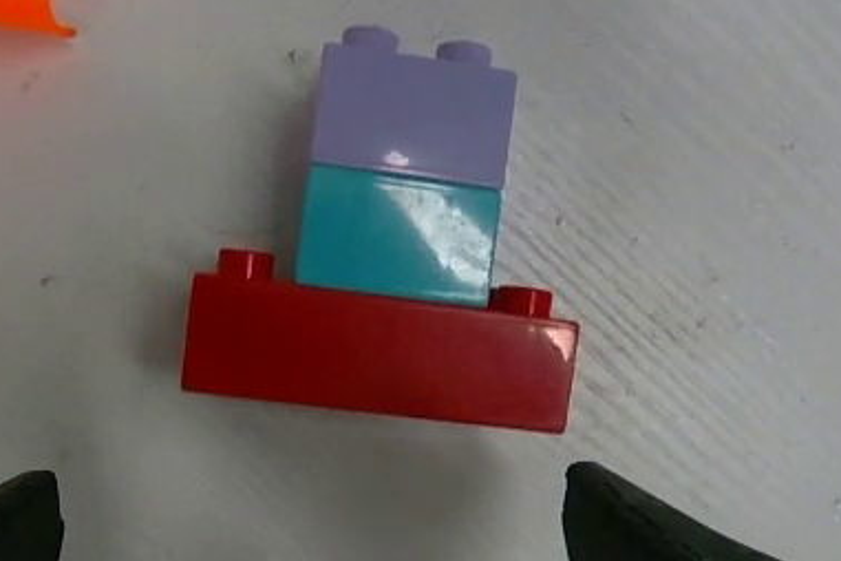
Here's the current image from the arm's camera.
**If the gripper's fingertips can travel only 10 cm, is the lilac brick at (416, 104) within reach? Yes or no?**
Yes.

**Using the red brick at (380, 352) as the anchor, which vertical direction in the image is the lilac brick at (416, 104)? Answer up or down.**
Up.

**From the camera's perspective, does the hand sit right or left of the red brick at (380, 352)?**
Left.

